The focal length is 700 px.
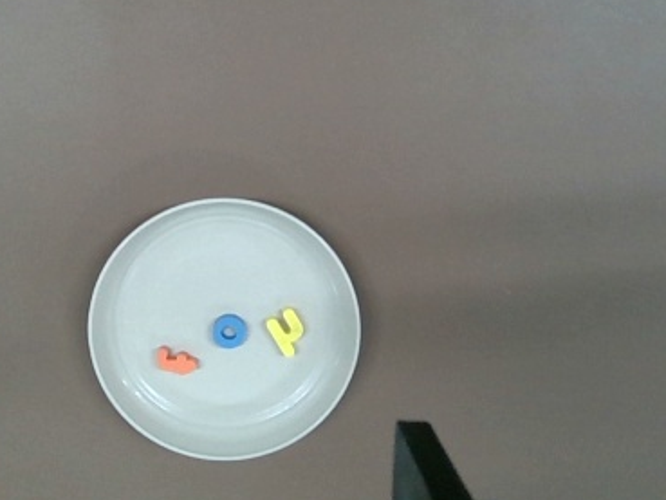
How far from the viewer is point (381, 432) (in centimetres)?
56.7

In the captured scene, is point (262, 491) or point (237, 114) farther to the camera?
point (262, 491)

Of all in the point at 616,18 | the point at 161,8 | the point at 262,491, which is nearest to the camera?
the point at 161,8

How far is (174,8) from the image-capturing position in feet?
1.566

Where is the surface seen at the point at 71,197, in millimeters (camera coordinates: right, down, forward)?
(-195, -38, 499)

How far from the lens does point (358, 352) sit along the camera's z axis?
55.1cm

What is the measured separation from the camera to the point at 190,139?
1.640 feet

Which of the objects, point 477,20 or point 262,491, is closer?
point 477,20

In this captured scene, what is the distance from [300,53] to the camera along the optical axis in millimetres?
495

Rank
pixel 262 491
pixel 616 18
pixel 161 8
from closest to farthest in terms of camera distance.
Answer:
pixel 161 8, pixel 616 18, pixel 262 491

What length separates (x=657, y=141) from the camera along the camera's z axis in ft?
1.775

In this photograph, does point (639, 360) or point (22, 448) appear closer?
point (22, 448)

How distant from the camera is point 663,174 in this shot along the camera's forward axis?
1.795ft

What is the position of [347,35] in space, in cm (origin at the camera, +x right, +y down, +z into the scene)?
(1.0, -15.5, 49.7)

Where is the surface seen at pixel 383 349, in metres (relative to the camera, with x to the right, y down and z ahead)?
(0.036, 0.075, 0.552)

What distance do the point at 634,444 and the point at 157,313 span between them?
1.259ft

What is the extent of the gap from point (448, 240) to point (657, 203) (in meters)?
0.158

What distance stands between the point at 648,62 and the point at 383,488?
0.379 m

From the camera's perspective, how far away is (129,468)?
1.809 feet

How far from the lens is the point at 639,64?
0.527 metres

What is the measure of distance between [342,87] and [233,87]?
0.079 metres

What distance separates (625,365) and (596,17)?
0.264 m

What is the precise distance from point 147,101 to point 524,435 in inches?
15.23
